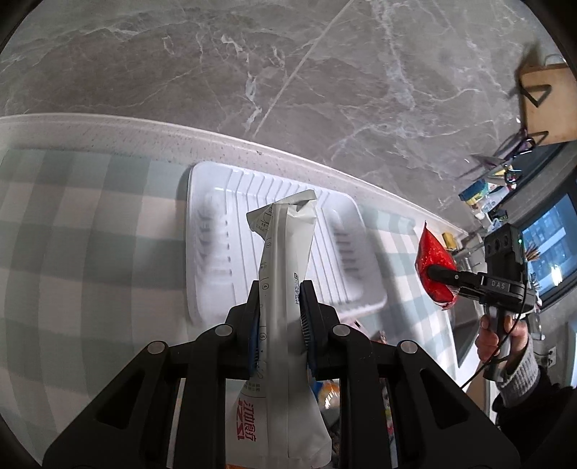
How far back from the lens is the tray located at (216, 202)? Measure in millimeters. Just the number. 265
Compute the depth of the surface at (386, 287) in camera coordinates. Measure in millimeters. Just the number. 362
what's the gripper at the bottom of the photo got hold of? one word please packet
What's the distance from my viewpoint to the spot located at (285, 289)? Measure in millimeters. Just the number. 98
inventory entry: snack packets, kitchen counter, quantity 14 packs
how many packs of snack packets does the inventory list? the inventory lists 14 packs of snack packets.
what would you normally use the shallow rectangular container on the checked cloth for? holding or carrying things
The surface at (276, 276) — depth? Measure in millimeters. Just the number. 100
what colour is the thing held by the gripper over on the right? red
